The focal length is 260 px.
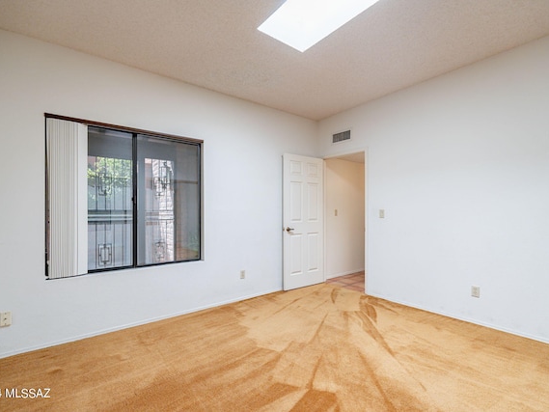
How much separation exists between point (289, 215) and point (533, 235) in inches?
108

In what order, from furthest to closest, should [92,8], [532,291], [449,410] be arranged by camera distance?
[532,291]
[92,8]
[449,410]

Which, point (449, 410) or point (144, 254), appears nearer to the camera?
point (449, 410)

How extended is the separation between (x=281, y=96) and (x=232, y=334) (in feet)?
9.83

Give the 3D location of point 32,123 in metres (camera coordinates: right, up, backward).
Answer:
(-2.15, 0.73, -2.36)

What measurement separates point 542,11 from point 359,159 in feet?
9.46

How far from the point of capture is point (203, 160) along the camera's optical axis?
132 inches

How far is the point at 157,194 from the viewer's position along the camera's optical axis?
308 cm

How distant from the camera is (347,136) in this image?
4.17 metres

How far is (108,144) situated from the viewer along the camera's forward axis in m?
2.77

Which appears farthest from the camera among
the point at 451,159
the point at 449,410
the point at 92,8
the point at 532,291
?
the point at 451,159

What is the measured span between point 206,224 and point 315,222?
188cm

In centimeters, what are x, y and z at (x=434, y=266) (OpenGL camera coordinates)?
(192, -73, -317)

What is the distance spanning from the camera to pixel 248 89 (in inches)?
135

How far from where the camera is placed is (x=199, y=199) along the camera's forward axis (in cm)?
338

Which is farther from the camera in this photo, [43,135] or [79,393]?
[43,135]

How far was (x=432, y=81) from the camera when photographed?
318 centimetres

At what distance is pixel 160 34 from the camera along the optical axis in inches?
92.9

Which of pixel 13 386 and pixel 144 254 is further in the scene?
pixel 144 254

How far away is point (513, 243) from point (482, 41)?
1954 mm

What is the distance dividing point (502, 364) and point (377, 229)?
195 centimetres

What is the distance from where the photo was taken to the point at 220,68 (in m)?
2.93

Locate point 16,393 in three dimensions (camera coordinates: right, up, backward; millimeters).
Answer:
(-1736, -1261, -1787)
